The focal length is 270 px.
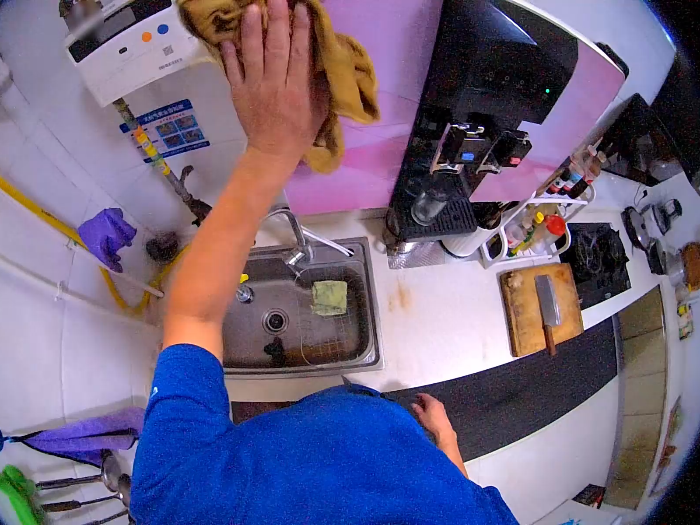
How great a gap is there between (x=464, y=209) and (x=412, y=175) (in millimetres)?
132

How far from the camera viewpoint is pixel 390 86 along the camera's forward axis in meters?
0.247

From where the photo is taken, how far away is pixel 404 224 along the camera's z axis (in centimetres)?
49.5

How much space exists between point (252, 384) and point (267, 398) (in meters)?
0.082

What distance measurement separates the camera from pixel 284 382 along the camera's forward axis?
31.84 inches

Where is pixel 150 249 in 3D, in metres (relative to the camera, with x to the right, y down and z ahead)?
(-0.709, -0.047, 0.770)

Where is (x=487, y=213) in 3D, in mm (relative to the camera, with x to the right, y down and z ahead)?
(401, -140, 695)

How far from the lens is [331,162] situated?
0.330 metres

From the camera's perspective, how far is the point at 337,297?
0.945 meters

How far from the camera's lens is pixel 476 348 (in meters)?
0.821

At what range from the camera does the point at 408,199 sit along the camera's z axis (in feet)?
1.569

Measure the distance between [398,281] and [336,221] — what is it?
0.956 feet

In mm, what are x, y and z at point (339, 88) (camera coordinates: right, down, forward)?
(-5, -144, 188)

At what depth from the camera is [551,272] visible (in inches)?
36.99

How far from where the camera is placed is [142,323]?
627mm
